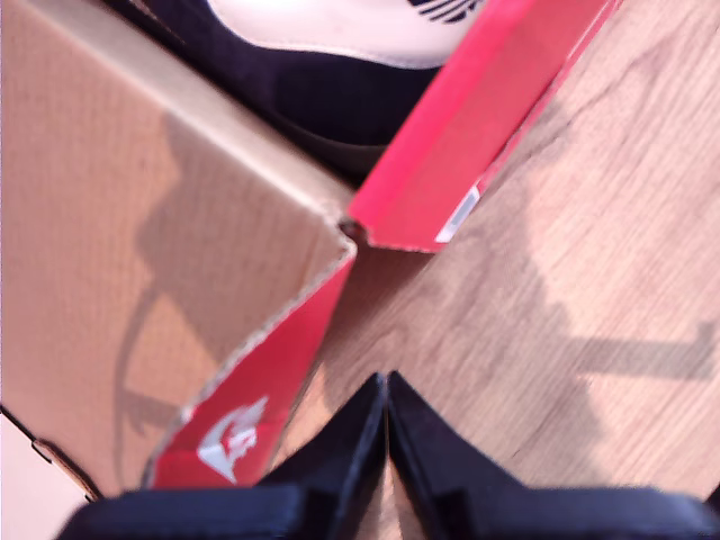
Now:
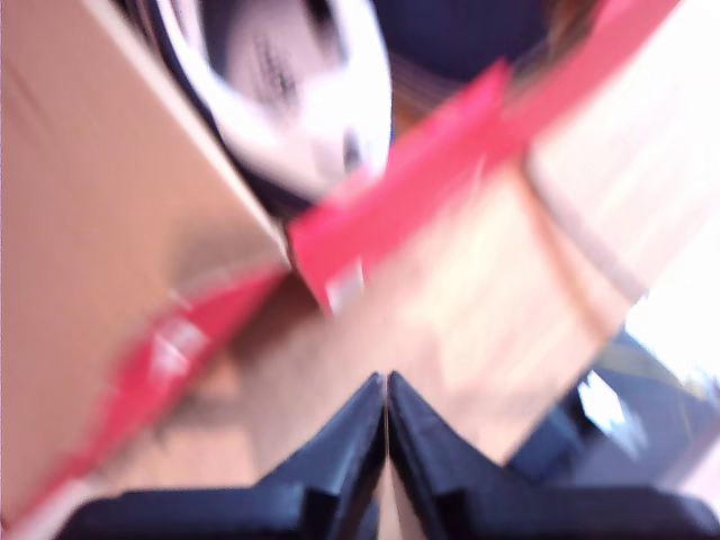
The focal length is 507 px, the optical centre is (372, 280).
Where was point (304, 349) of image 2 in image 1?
[462, 304]
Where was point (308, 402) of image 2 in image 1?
[483, 370]
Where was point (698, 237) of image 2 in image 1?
out of view
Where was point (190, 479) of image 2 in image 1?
hidden
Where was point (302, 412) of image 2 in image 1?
[477, 384]
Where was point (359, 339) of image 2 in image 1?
[536, 277]
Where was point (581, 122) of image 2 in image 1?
out of view
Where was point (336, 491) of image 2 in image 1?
on the gripper
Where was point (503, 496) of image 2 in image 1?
on the gripper
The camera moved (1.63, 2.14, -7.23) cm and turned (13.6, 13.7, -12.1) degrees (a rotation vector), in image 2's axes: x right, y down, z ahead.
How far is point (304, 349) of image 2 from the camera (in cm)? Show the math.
In image 1: (462, 304)
Lens distortion: small
Corrected for the turn = (462, 304) rotated by (-13.6, -13.7, 12.1) degrees = (321, 433)
Disparity in y = 433 - 349 = 84 px
Pixels from centre = 433 - 280 = 153 px
Depth = (focal length * move down - pixels from centre * move ahead) / disparity = (507 * 2.14 - 153 * (-7.23)) / 84 = (1084.98 - (-1106.19)) / 84 = 2191.17 / 84 = 26.1 cm
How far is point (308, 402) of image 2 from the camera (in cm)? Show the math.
In image 1: (483, 370)
Lens distortion: small
Corrected for the turn = (483, 370) rotated by (-13.6, -13.7, 12.1) degrees = (328, 509)
Disparity in y = 509 - 402 = 107 px
Pixels from centre = 509 - 280 = 229 px
Depth = (focal length * move down - pixels from centre * move ahead) / disparity = (507 * 2.14 - 229 * (-7.23)) / 107 = (1084.98 - (-1655.67)) / 107 = 2740.65 / 107 = 25.6 cm
